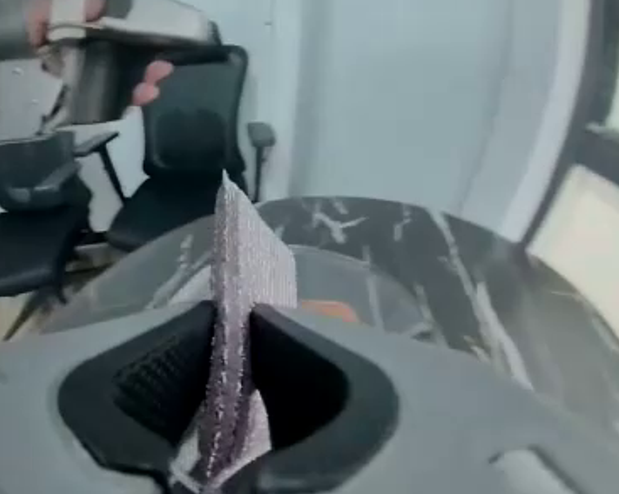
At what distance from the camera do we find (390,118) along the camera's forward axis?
2.155 ft

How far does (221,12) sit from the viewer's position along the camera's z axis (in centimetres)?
75.9

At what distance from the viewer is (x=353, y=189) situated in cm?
89.9

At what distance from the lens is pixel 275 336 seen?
95 mm

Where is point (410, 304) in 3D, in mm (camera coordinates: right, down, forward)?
(130, 76, 343)

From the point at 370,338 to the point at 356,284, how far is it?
27.9 cm

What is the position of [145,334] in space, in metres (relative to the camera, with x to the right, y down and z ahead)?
(-0.048, 0.030, 0.069)

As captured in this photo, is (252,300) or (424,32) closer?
(252,300)

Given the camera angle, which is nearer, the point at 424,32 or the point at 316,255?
the point at 316,255

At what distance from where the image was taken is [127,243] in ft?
2.240

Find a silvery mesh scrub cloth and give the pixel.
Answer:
[242,280]

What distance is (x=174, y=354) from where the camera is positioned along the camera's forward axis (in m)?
0.076

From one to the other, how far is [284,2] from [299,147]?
587mm

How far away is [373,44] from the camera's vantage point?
59.5 cm

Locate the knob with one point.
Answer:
[329, 312]

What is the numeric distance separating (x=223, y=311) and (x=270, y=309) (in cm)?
2.0

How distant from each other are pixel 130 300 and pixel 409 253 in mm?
406

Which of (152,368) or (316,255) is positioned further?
(316,255)

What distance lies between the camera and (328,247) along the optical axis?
412mm
